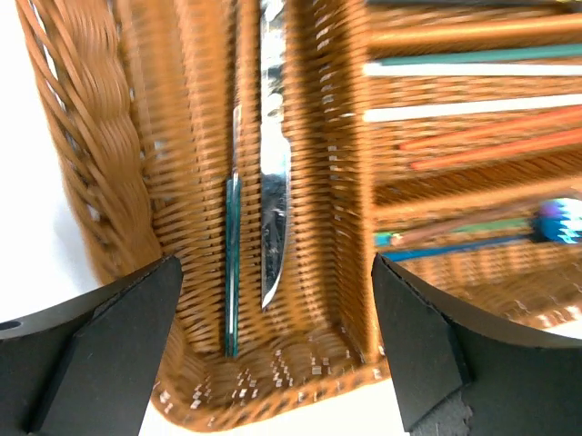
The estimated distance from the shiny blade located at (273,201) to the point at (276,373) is 10.6 cm.
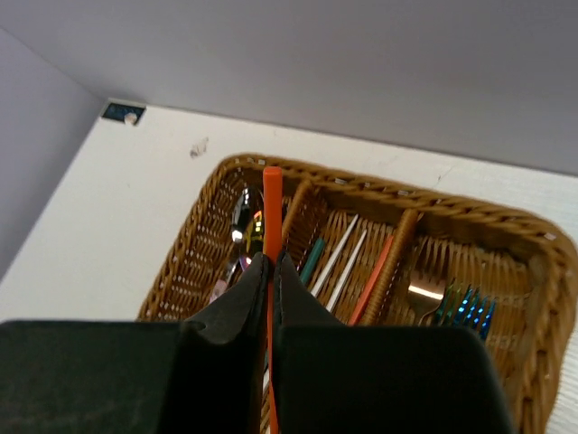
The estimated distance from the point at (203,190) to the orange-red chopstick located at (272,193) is 22.9 cm.
